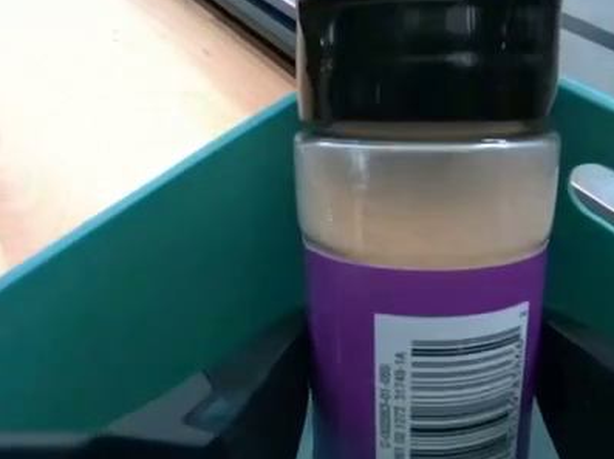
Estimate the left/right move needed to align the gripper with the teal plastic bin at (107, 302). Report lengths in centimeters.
I'd say 6.6 centimeters left.
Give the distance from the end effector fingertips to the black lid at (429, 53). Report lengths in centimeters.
The black lid at (429, 53) is 6.0 centimeters away.
